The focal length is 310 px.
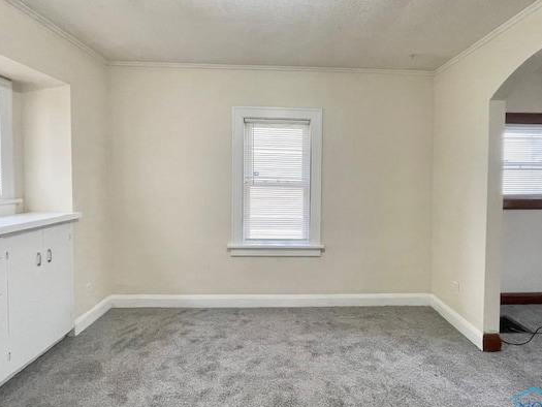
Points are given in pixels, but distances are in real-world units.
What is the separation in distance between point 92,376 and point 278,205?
206 centimetres

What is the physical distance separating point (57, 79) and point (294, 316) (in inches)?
116

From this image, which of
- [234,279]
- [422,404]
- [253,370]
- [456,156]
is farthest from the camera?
[234,279]

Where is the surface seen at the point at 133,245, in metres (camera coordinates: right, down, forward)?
(-1.43, 0.43, 3.37)

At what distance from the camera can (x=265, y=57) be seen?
2.89m

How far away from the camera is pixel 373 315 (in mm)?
3096

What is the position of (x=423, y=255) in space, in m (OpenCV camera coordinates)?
(1.70, 0.57, 3.30)

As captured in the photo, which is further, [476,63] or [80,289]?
[80,289]

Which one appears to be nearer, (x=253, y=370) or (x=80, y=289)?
(x=253, y=370)

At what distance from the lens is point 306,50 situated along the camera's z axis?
2.68 meters

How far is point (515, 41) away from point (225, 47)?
2.26m

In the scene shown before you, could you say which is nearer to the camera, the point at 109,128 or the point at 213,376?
the point at 213,376

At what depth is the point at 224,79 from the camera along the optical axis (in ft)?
10.4

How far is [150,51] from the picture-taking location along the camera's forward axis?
285cm

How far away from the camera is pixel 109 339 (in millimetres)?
2752

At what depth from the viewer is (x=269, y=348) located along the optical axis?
99.8 inches

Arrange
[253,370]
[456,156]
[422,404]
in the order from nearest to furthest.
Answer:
[422,404] < [253,370] < [456,156]

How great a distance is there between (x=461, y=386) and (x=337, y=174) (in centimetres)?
205

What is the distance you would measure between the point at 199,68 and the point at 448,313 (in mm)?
3510

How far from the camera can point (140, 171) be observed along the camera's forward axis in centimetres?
330

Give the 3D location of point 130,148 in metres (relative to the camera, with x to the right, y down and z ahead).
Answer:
(-1.45, -0.58, 3.27)

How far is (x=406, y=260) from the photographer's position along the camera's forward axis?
3310mm

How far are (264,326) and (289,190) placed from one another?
137 centimetres
